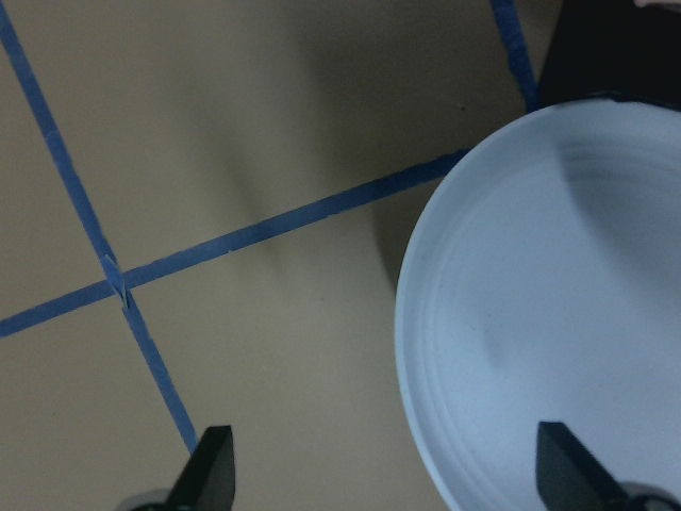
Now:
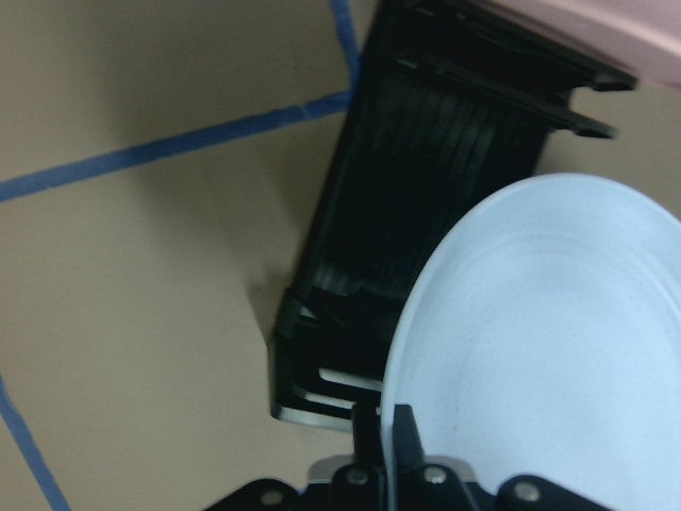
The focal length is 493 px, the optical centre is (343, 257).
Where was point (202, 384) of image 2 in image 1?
[375, 440]
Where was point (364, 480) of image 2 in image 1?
on the gripper
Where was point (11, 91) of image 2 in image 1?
[196, 164]
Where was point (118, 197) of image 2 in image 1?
[291, 256]
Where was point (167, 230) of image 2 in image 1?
[337, 285]
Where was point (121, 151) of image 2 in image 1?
[292, 212]
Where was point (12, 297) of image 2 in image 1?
[202, 352]
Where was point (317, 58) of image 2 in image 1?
[488, 94]
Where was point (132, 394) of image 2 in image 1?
[308, 446]
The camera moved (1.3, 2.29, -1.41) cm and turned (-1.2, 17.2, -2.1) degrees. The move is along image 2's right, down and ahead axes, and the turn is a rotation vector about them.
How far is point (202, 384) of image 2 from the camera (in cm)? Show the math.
Same point in image 1: (375, 440)
Lens distortion: small
With the camera's turn undone = (375, 440) rotated by (1.2, -17.2, 2.1) degrees = (218, 432)
Parallax in y = 432 - 384 = 48 px
Pixels from centre = 432 - 257 = 175 px
Depth = (focal length × move down - pixels from centre × move ahead) / parallax = (493 × 2.29 - 175 × (-1.41)) / 48 = (1128.97 - (-246.75)) / 48 = 1375.72 / 48 = 28.7 cm
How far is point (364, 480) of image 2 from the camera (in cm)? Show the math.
Same point in image 1: it moves with the camera, so can't triangulate
Estimated depth ≈ 11.1 cm
